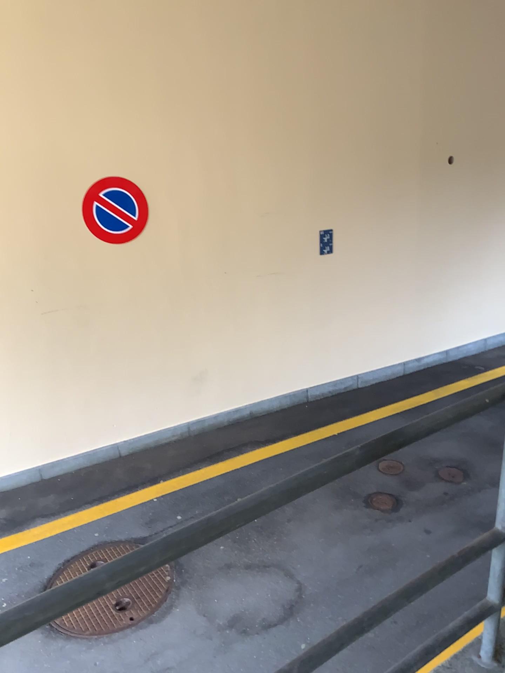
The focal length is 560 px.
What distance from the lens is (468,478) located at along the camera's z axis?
161 inches

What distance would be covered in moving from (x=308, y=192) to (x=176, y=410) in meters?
2.26

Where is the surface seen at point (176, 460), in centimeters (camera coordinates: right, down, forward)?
(-63, 110, 467)

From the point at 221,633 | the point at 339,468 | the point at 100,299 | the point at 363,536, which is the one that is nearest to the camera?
the point at 339,468

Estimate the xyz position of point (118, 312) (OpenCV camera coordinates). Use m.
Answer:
(-1.06, -0.13, 4.45)

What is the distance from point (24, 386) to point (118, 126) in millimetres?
2072

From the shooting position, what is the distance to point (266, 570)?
337 centimetres

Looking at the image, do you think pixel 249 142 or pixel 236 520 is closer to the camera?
pixel 236 520

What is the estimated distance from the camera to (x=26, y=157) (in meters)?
3.84

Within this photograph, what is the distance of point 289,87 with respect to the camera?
15.1ft

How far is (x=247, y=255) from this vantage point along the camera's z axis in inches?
191

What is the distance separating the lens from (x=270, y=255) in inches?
195

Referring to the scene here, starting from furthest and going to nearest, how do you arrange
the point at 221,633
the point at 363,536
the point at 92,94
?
the point at 92,94 > the point at 363,536 > the point at 221,633

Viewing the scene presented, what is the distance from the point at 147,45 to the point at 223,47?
1.99ft

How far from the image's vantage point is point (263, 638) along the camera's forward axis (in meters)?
2.90

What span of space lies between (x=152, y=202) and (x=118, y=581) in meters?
3.79

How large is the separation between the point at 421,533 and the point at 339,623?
0.92m

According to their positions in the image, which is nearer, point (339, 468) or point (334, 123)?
point (339, 468)

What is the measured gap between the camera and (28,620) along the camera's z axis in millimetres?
790

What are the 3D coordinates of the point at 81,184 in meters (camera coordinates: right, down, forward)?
(-1.24, -1.06, 4.06)

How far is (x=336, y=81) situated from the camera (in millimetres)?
4730

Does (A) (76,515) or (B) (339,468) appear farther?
(A) (76,515)

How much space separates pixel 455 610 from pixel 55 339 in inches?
127
